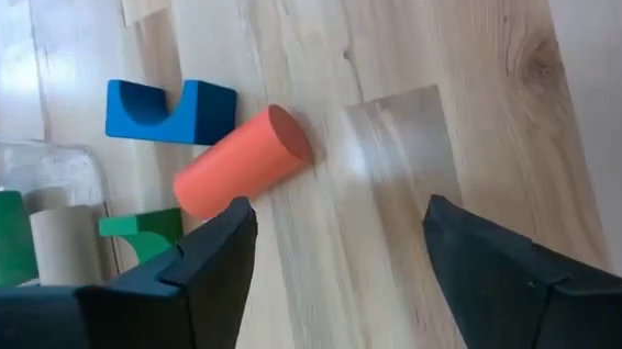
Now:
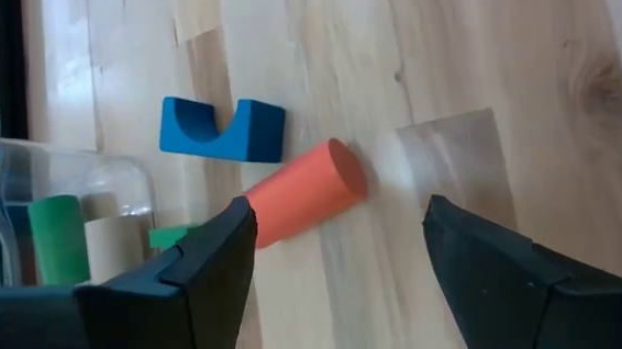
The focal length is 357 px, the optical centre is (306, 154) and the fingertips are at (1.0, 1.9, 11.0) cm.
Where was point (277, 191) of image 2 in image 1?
[218, 161]
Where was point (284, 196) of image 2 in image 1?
[225, 166]
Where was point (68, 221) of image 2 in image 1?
[13, 215]
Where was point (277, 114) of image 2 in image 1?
[228, 96]
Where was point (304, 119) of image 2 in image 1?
[255, 99]
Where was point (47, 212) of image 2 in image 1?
out of view
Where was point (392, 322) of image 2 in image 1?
[346, 303]
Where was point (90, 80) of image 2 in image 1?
[35, 65]
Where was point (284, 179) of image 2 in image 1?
[225, 150]
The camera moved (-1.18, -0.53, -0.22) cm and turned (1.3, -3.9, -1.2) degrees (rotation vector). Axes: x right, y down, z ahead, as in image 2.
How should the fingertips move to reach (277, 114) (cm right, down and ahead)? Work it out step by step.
Match in image 1: (228, 96)
Lens distortion: small
Without the rotation = (228, 96) rotated by (-1.3, 3.9, 1.2) degrees = (254, 104)
Parallax in x = 254 - 277 = -23 px
Pixels from centre = 254 - 306 = -52 px
Depth = (focal length * move right - pixels from centre * move ahead) / parallax = (357 * (-1.18) - (-52) * (-0.22)) / (-23) = (-421.26 - 11.44) / (-23) = -432.7 / (-23) = 18.8 cm
Right of the camera = (x - centre x) * depth / focal length = (277 - 306) * 18.8 / 357 = -1.5 cm
Down from the camera = (y - centre y) * depth / focal length = (114 - 154) * 18.8 / 357 = -2.1 cm
Offset = (right, down, depth) - fingertips = (-1.5, -2.1, 18.8) - (1.0, 1.9, 11.0) = (-2.5, -4.0, 7.8) cm
Would the fingertips close on that exact spot? no
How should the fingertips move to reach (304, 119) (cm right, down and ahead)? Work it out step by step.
Match in image 1: (255, 99)
Lens distortion: small
Without the rotation = (255, 99) rotated by (-1.3, 3.9, 1.2) degrees = (281, 107)
Parallax in x = 281 - 304 = -23 px
Pixels from centre = 281 - 306 = -25 px
Depth = (focal length * move right - pixels from centre * move ahead) / parallax = (357 * (-1.18) - (-25) * (-0.22)) / (-23) = (-421.26 - 5.5) / (-23) = -426.76 / (-23) = 18.6 cm
Right of the camera = (x - centre x) * depth / focal length = (304 - 306) * 18.6 / 357 = -0.1 cm
Down from the camera = (y - centre y) * depth / focal length = (119 - 154) * 18.6 / 357 = -1.8 cm
Offset = (right, down, depth) - fingertips = (-0.1, -1.8, 18.6) - (1.0, 1.9, 11.0) = (-1.1, -3.7, 7.6) cm
Would the fingertips close on that exact spot? no
